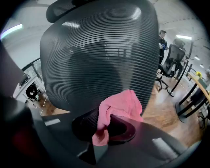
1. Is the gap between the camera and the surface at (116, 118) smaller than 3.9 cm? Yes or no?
no
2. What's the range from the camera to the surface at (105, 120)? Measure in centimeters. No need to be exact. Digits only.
8
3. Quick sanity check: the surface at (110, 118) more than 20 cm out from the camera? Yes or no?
no
